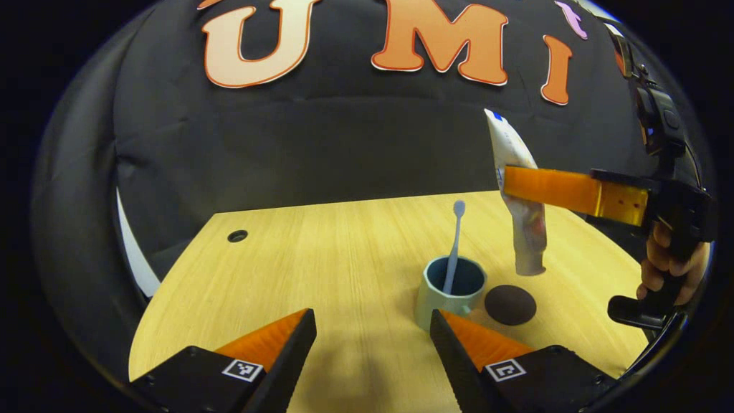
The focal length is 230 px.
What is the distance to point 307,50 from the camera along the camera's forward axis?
396mm

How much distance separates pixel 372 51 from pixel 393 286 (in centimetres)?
56.6

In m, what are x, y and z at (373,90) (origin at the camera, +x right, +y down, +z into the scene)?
(0.014, -0.311, 0.480)

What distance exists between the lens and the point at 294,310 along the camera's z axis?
0.310m

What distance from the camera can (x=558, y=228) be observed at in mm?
467

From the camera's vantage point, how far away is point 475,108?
1.735 ft

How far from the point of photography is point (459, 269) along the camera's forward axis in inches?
11.26

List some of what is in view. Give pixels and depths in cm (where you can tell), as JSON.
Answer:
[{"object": "toothbrush", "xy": [453, 255]}, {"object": "coaster", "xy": [509, 304], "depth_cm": 28.8}, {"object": "table", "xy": [345, 252], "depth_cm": 44.5}, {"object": "cup", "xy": [451, 299], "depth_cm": 21.9}, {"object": "toothpaste", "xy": [530, 234]}]

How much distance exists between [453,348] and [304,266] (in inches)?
14.08

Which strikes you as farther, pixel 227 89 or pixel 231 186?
pixel 231 186

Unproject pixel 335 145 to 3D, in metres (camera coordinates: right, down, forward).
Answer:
(-0.077, -0.172, 0.543)

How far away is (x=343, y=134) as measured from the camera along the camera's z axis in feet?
1.738

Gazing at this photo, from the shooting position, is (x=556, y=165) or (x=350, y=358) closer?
(x=350, y=358)

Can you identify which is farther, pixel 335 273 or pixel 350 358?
pixel 335 273

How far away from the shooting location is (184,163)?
47.7 centimetres

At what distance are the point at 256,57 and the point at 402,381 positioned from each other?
722 millimetres

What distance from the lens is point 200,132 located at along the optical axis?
1.469ft

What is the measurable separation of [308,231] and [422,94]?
471mm
